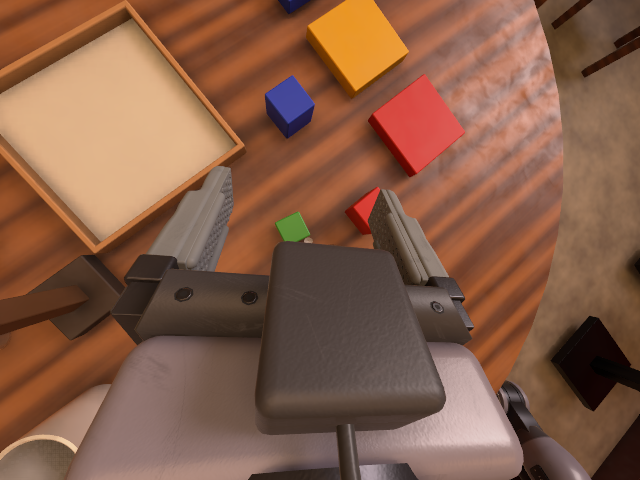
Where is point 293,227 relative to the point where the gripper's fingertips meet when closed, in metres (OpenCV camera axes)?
(-0.024, 0.013, 0.132)

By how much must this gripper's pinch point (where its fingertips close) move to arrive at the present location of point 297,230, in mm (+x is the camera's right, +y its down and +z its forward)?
(-19, 17, 132)

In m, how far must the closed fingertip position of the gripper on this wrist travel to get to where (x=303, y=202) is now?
0.167

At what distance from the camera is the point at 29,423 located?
263 millimetres

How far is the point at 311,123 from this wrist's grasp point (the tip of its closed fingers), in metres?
0.215

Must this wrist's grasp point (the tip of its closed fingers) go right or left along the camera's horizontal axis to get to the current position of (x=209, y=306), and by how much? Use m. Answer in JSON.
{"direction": "left", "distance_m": 0.021}

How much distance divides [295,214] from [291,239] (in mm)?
32

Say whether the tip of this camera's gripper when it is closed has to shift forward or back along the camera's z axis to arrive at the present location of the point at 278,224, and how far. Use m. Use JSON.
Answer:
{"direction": "forward", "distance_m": 0.129}

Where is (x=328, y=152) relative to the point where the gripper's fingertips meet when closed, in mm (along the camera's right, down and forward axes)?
(21, -95, 172)

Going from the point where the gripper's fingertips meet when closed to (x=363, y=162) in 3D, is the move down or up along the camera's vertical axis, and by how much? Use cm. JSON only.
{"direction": "up", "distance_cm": 8.4}

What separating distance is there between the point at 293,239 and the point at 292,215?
3.0 centimetres

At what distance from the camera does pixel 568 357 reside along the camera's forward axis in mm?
1229

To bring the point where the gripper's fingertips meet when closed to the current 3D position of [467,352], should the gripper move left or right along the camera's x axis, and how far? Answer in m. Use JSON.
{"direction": "right", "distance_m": 0.052}

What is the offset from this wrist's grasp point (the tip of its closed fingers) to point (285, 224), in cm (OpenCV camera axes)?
(-3.4, 1.0, 13.0)

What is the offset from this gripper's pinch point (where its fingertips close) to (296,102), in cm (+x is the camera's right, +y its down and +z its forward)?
(-1.9, -13.7, 12.3)

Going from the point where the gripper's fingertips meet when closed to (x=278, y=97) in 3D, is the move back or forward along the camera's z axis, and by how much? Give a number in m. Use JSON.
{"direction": "forward", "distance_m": 0.119}

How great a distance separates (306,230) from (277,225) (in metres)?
0.036

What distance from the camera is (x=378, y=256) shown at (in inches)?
2.29

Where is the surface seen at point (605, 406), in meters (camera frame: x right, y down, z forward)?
(1.723, 1.005, 1.392)

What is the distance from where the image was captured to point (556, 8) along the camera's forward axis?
137.8 cm
